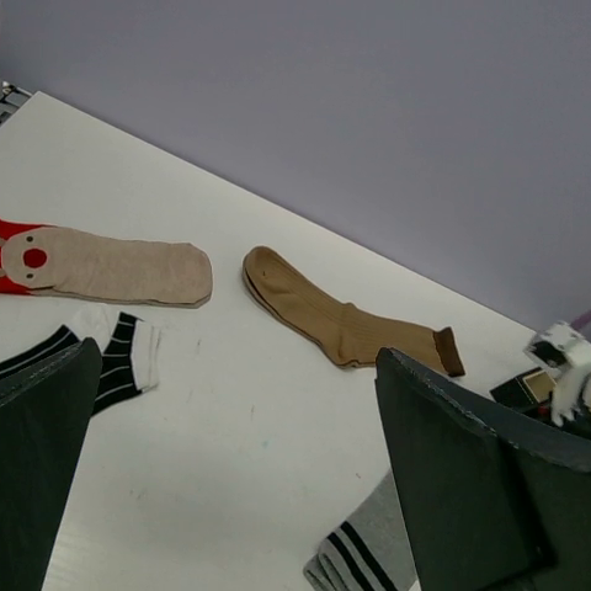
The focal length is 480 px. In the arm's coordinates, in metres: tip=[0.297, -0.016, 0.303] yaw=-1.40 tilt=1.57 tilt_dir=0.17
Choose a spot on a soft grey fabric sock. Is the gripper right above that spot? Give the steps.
Soft grey fabric sock: at (362, 557)
Where the gripper would land: (85, 547)
Offset right in the picture ≈ 0.244 m
Offset up in the picture ≈ 0.017 m, ignoring height (the point only appears below the landing spot because of the viewpoint)
Picture right, in the arm's axes = (cos(yaw), sin(yaw)) = (cos(-1.40), sin(-1.40)) = (0.170, -0.985)
Picture up, in the arm's axes = (-sin(yaw), cos(yaw)) = (0.985, 0.170)
Move = offset right × picture right + offset up × picture up = 0.244 × (0.170, -0.985) + 0.017 × (0.985, 0.170) = (0.058, -0.237) m
Goal = tip + move = (0.297, -0.016) + (0.058, -0.237) = (0.355, -0.253) m
Length of the move = √(0.058² + (-0.237)²) = 0.244 m
Lined up (within 0.02 m)? 0.244 ≥ 0.02, so no
